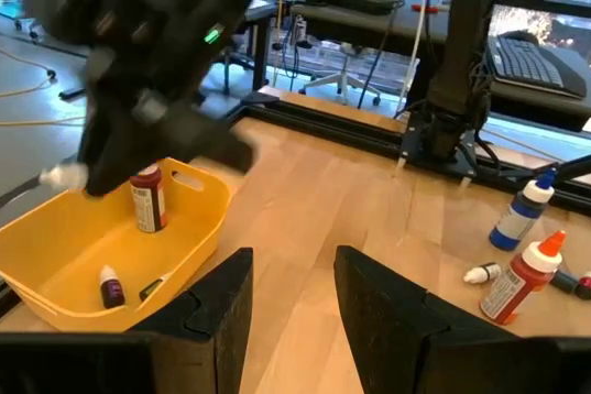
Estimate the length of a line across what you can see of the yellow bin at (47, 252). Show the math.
Real span ≈ 21.1 cm
Edges: (24, 301), (226, 185)
Span in the image = √((226 − 24)² + (301 − 185)²) = 233 px
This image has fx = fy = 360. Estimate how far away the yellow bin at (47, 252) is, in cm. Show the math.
Distance = focal length × real span / span in the image = 360 × 21.1 / 233 = 32.6 cm
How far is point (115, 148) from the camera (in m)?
0.23
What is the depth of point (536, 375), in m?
0.04
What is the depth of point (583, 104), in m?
0.74
